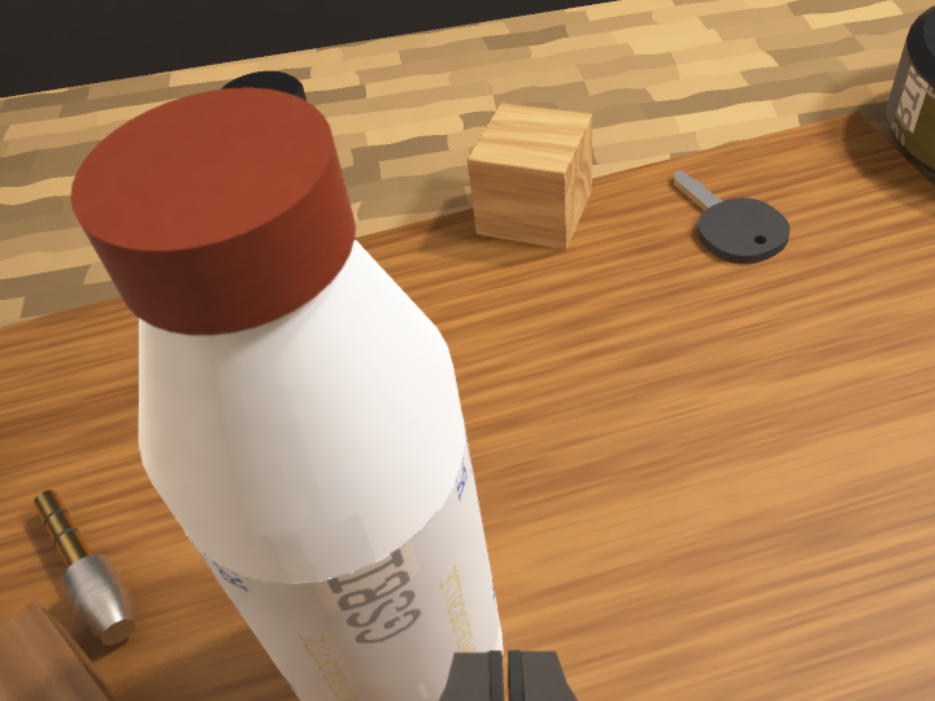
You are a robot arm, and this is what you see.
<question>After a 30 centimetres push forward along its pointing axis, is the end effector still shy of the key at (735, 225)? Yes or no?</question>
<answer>No.</answer>
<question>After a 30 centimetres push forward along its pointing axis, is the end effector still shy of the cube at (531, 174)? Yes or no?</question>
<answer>No.</answer>
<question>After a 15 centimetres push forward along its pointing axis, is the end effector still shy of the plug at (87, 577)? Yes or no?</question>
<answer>No.</answer>
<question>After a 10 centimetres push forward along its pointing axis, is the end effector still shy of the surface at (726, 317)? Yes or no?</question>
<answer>Yes.</answer>
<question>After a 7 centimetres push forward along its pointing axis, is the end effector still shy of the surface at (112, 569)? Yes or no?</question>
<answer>Yes.</answer>
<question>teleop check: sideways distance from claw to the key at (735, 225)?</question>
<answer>Right 8.0 centimetres.</answer>
